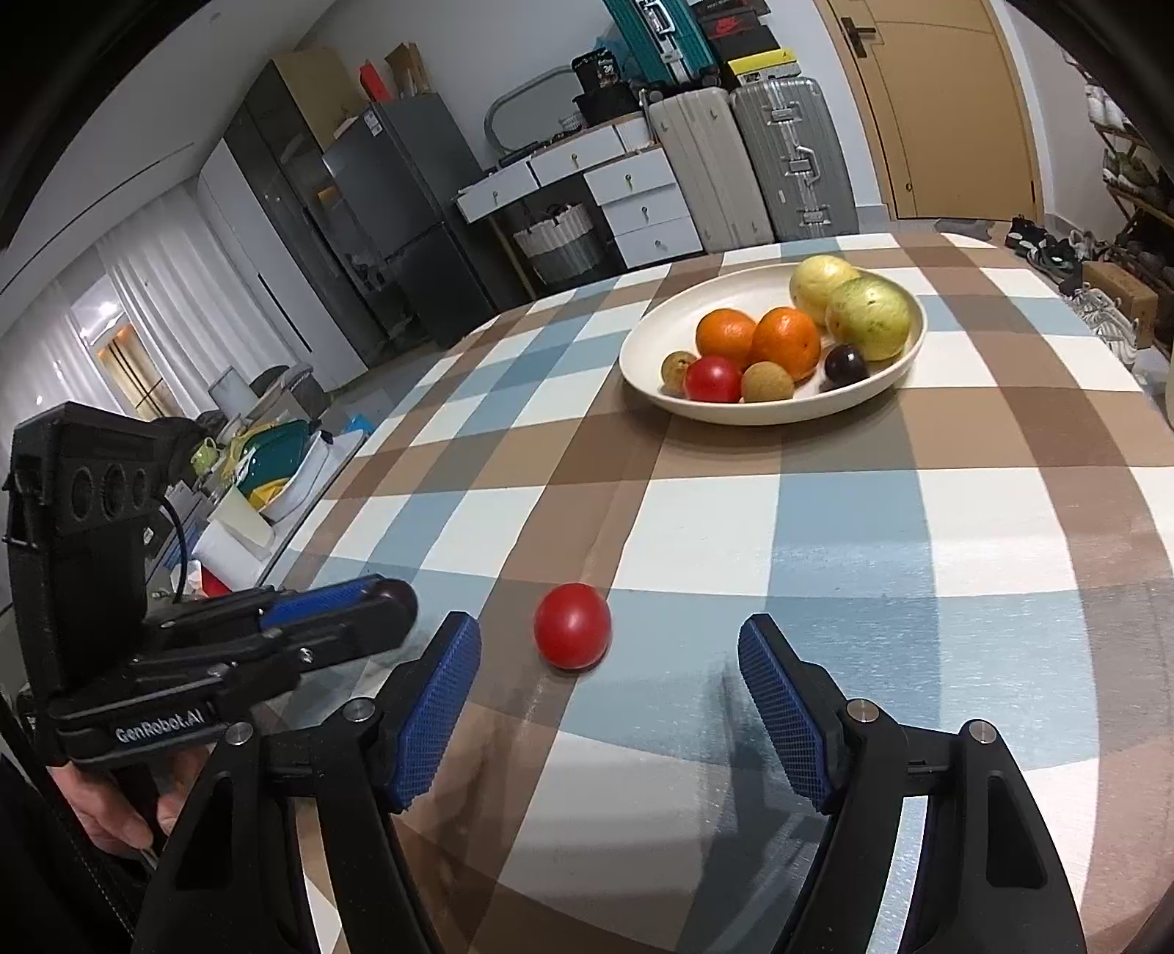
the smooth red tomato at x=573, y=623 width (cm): 2.9
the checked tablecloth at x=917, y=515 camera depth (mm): 148
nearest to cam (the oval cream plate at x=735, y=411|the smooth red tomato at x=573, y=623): smooth red tomato
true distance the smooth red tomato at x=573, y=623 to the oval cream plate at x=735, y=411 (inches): 4.5
